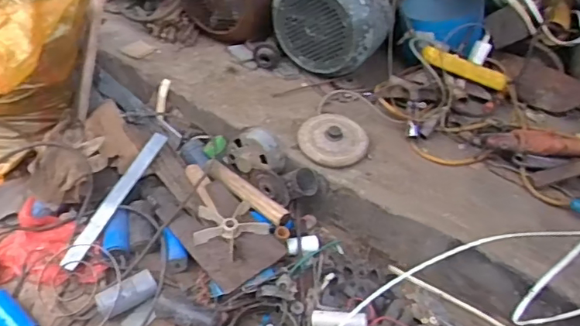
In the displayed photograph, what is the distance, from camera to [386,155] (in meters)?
1.126

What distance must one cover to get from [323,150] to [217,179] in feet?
0.764

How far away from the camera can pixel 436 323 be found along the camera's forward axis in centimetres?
92.6

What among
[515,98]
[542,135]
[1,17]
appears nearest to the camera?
[1,17]

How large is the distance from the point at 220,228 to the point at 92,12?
54.6cm

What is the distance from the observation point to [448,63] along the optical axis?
114.5 centimetres

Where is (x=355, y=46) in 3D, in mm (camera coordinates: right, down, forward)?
(146, -258, 1163)

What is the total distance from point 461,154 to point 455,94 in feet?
0.477

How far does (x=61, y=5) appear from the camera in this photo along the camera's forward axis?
0.975 meters

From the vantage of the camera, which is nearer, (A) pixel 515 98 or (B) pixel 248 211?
(B) pixel 248 211

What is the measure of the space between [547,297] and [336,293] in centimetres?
36.6

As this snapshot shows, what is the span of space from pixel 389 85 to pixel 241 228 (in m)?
0.491

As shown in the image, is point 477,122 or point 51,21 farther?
point 477,122

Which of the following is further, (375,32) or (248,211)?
(375,32)

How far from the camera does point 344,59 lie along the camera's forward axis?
47.29 inches

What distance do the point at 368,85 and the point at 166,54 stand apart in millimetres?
513

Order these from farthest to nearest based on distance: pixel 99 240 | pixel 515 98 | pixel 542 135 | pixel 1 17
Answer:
pixel 515 98 → pixel 542 135 → pixel 99 240 → pixel 1 17

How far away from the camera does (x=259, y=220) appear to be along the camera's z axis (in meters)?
1.045

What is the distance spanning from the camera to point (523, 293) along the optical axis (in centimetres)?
88.1

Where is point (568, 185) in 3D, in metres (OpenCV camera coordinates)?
(0.538, 0.044, 1.020)

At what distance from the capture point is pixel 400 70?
132.2 centimetres

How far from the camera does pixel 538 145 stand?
3.746ft

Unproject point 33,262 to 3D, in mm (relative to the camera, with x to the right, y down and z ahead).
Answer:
(-508, 196, 1012)
